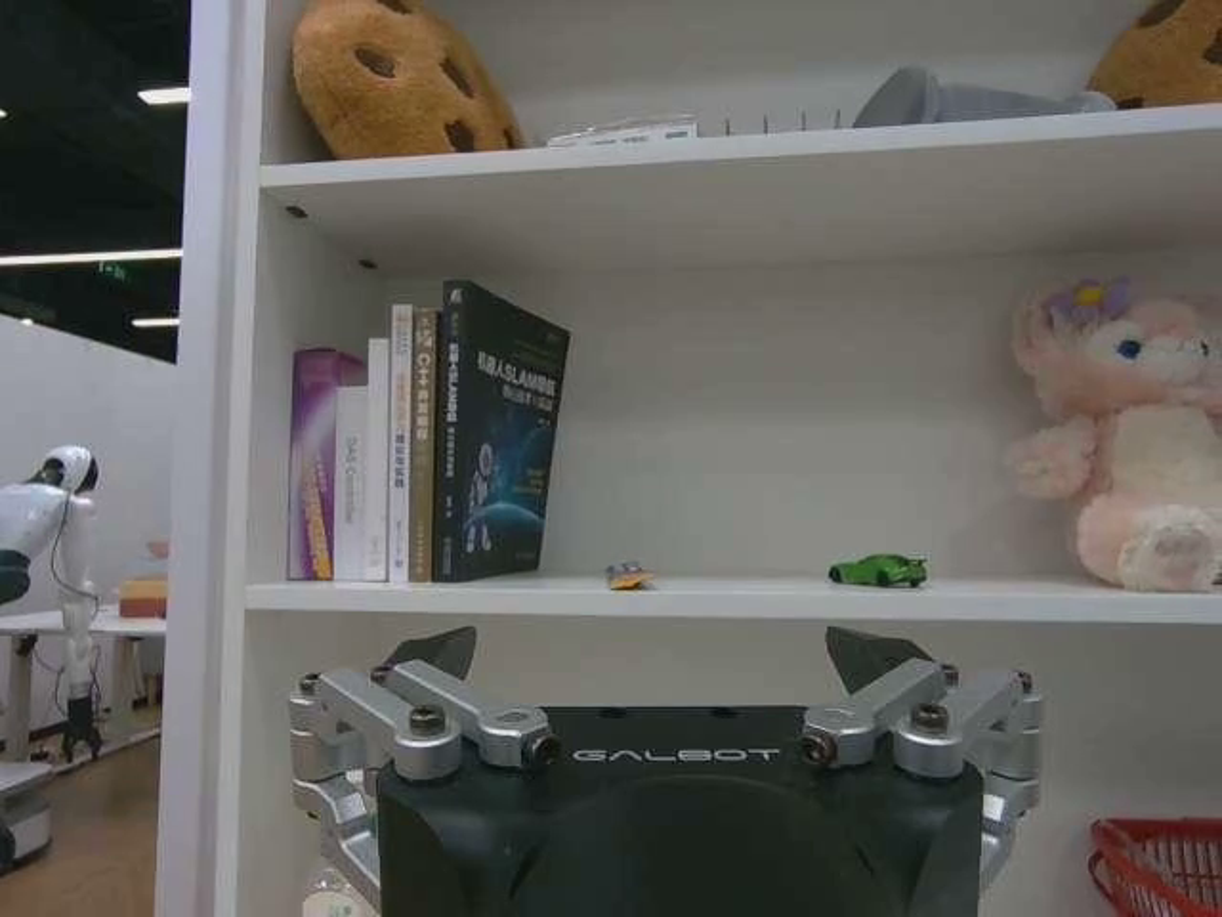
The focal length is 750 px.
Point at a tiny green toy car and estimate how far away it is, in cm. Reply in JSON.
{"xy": [879, 570], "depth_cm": 57.9}
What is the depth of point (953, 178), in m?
0.591
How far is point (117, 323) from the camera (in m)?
5.451
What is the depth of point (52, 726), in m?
3.586
